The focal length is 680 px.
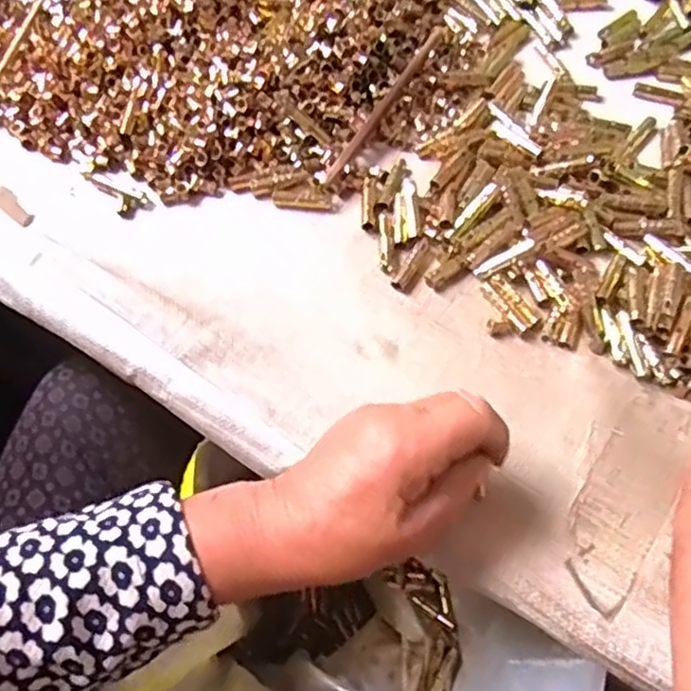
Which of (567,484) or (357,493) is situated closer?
(357,493)

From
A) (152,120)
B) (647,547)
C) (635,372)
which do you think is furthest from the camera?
(152,120)

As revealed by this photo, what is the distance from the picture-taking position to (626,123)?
48.8 centimetres

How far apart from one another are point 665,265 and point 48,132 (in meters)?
0.423

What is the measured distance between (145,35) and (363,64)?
16.4 centimetres

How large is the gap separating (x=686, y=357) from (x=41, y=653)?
0.360 meters

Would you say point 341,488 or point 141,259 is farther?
point 141,259

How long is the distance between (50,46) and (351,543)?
441 millimetres

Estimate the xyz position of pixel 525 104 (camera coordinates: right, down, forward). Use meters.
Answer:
(0.132, -0.177, 0.497)

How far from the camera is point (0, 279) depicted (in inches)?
17.00

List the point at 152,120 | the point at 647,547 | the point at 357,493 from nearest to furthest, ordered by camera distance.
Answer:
1. the point at 357,493
2. the point at 647,547
3. the point at 152,120

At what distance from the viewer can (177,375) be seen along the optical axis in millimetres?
392

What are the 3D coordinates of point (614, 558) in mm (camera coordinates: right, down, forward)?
(134, 106, 338)

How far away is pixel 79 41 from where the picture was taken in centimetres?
50.7

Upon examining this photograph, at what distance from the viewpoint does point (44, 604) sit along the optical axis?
28.3 centimetres

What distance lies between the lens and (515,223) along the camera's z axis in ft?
1.411

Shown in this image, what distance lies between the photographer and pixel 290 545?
11.65 inches

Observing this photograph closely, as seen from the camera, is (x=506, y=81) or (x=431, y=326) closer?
(x=431, y=326)

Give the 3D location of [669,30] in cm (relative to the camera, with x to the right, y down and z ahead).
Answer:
(25.8, -25.0, 53.8)

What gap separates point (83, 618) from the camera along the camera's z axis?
0.285 m

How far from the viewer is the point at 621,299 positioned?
40.5cm

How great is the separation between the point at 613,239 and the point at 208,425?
0.275 metres

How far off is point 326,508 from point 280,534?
0.077 feet
